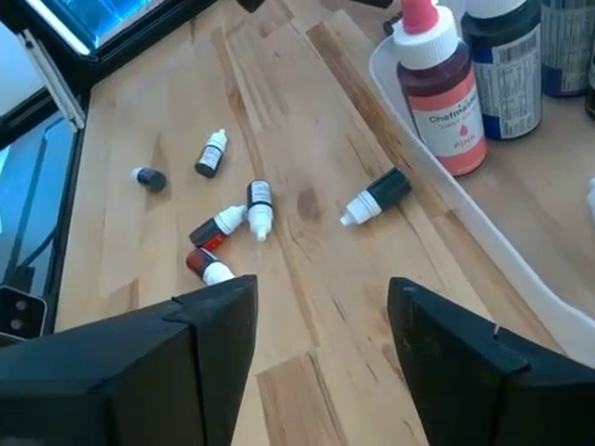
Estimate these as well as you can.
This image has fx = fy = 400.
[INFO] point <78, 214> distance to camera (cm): 43
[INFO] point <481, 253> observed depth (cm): 22
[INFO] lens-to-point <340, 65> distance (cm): 36
